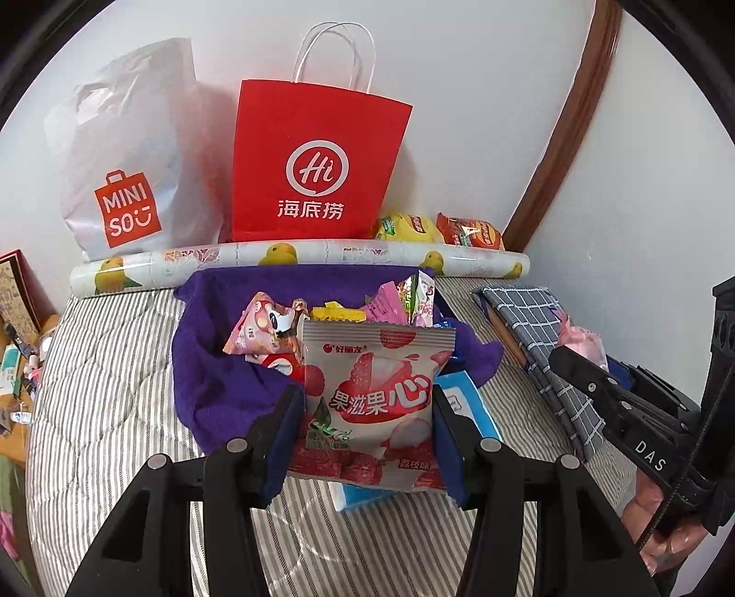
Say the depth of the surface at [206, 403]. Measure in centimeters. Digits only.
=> 20.6
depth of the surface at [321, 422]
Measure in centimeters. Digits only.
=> 10.5
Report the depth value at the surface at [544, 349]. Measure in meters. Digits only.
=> 0.373
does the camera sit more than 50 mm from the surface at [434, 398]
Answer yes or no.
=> Yes
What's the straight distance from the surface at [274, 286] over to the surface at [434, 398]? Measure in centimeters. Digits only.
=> 30.0
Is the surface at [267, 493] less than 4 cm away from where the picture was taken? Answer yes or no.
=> No
